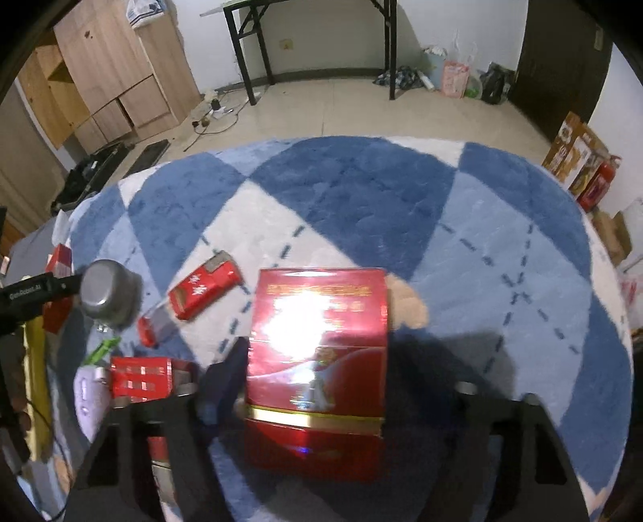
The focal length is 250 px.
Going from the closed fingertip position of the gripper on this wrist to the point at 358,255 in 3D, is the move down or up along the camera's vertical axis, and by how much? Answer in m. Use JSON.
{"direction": "up", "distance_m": 0.047}

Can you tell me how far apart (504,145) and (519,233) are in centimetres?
133.6

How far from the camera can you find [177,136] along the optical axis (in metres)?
1.157

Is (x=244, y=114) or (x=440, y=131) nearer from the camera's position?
(x=440, y=131)

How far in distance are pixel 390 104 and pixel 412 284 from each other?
1390 millimetres

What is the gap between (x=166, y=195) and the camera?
0.651 feet

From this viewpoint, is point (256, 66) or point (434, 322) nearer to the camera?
point (434, 322)

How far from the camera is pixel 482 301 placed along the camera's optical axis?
4.71 inches

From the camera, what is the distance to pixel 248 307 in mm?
144

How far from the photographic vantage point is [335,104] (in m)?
1.120

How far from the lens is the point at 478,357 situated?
0.111 m

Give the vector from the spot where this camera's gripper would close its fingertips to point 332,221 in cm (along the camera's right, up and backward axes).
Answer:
(0.4, 7.0, -2.8)

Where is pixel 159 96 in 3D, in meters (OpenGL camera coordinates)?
(-1.054, 1.132, -1.006)

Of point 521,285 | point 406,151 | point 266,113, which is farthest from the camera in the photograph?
point 266,113

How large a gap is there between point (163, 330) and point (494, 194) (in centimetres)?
25.7

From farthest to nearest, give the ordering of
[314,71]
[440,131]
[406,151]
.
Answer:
[314,71] > [440,131] > [406,151]

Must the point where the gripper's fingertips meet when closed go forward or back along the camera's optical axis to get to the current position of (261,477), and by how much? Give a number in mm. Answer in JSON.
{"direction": "back", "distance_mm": 33}

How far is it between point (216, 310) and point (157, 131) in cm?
184.9

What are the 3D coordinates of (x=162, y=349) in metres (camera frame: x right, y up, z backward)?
(-0.117, -0.056, -0.145)

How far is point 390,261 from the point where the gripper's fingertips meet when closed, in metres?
0.059

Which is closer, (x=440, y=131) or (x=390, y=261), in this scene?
(x=390, y=261)

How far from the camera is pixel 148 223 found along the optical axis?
0.191m

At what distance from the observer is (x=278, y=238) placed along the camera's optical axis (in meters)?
0.158

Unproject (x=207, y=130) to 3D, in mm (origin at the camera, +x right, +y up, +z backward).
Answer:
(-663, 816, -1127)

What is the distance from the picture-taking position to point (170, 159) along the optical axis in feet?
3.414

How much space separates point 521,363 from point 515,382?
11 millimetres

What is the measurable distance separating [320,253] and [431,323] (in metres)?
0.077
